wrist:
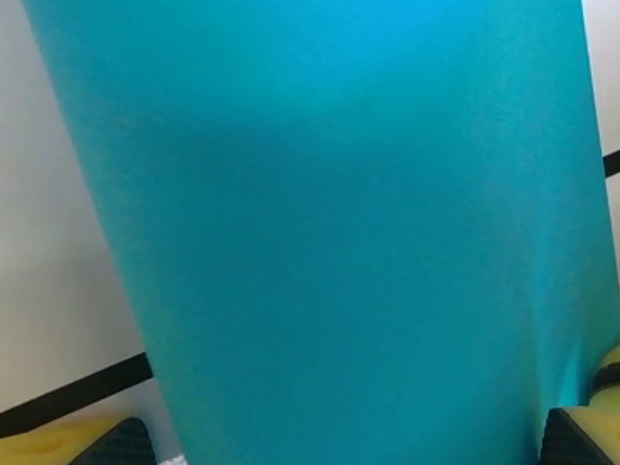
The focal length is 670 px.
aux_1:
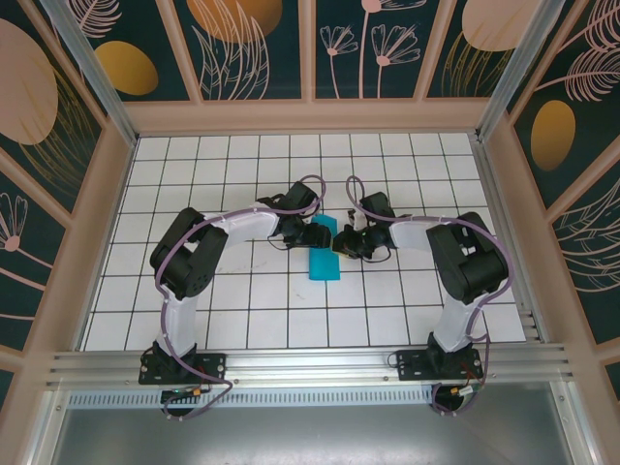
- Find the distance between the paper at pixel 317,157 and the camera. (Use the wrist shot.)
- about 3 inches
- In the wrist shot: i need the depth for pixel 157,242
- about 3 inches
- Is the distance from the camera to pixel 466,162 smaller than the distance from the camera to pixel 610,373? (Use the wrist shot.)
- yep
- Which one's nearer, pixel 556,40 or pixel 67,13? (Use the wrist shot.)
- pixel 67,13
